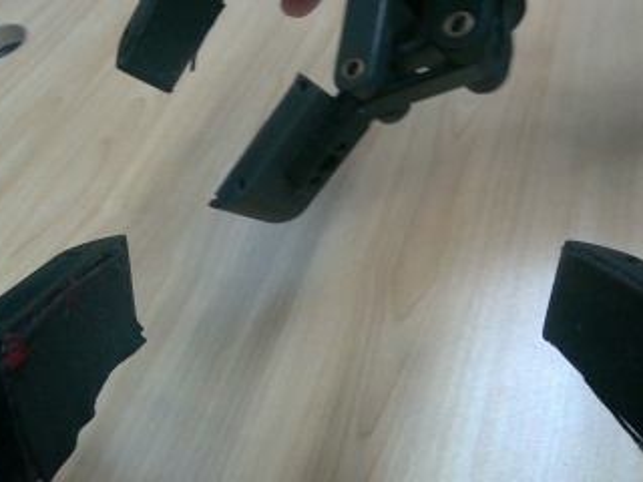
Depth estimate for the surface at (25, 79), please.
335 millimeters
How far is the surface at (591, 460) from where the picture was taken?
188 millimeters
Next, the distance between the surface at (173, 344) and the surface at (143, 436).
45 millimeters
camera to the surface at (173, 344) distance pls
221 millimeters
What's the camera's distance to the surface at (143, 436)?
199 millimeters
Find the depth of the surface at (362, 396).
205 millimeters
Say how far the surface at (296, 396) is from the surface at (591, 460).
129 millimeters
